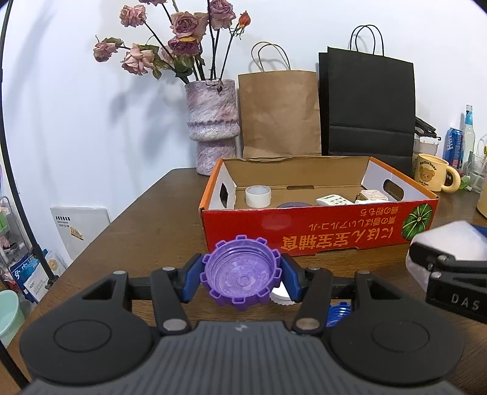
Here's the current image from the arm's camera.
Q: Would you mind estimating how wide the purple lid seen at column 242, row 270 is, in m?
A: Approximately 0.046m.
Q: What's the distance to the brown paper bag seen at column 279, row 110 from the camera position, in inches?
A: Approximately 20.5in.
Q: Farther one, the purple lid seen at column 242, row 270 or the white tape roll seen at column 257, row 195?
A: It's the white tape roll.
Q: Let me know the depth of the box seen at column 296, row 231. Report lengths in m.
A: It's roughly 0.243m from the lens.
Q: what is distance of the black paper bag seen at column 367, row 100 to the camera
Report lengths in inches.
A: It's 17.3in away.
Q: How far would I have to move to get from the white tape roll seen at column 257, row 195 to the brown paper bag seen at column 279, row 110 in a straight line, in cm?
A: I'd say 26.7cm.
